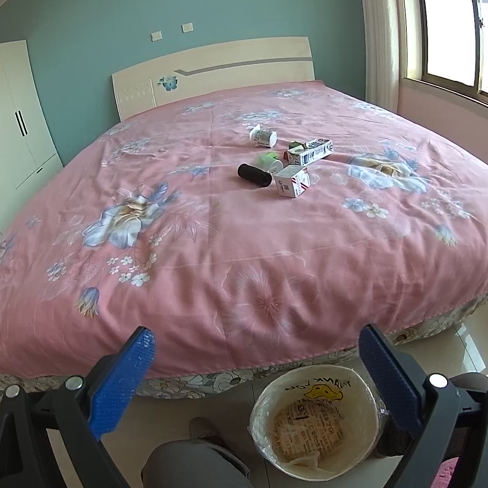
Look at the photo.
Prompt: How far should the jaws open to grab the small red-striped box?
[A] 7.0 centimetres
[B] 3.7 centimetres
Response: [A]

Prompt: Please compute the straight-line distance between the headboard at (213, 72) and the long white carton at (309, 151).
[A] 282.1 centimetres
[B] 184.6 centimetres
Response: [B]

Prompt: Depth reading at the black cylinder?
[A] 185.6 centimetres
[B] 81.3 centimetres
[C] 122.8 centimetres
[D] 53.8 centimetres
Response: [D]

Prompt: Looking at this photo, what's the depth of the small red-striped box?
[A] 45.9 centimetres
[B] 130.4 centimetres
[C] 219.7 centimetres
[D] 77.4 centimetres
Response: [A]

